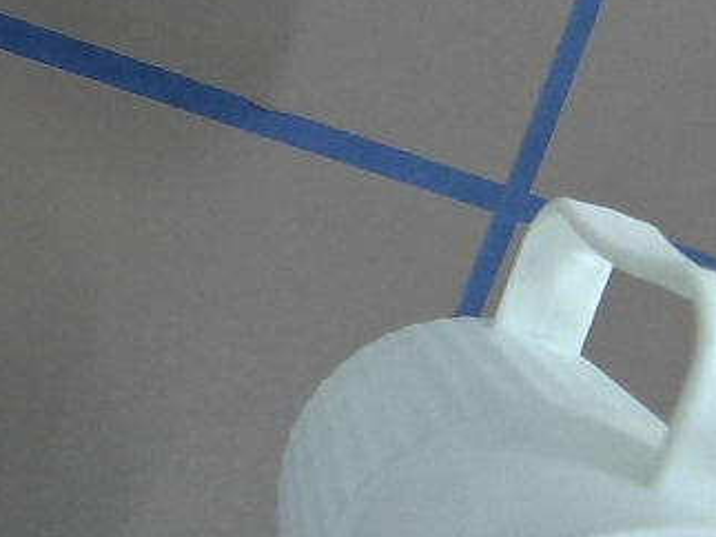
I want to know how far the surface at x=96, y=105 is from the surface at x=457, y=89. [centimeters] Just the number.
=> 11.8
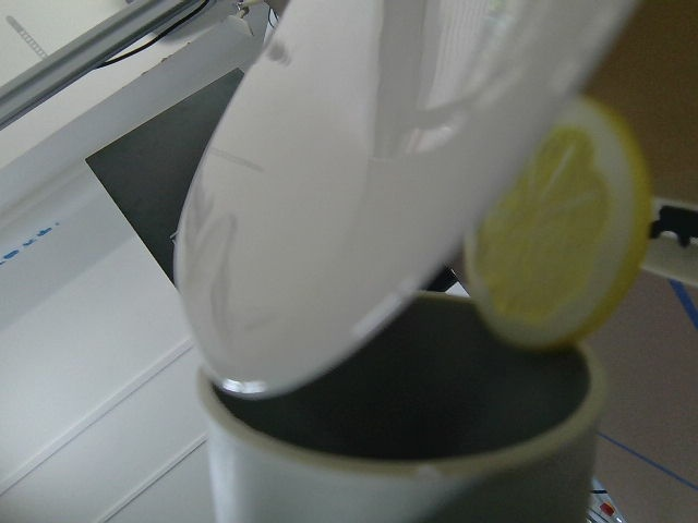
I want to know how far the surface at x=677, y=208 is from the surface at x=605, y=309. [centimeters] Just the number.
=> 3.5
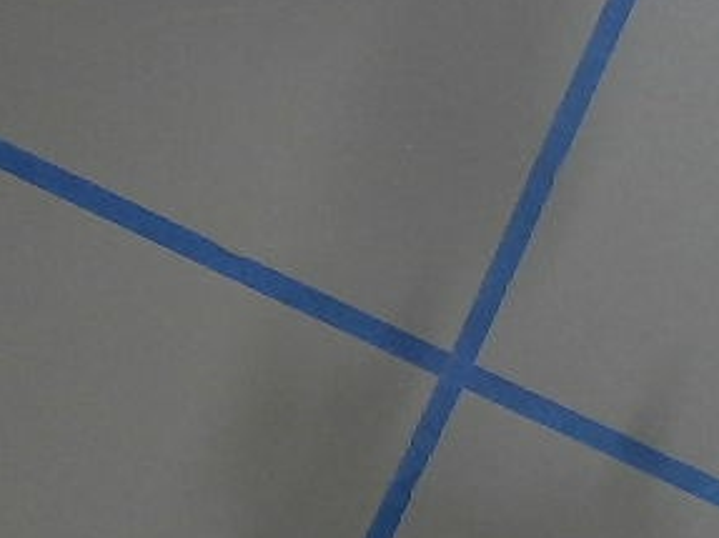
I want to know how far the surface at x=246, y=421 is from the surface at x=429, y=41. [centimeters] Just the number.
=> 15.7
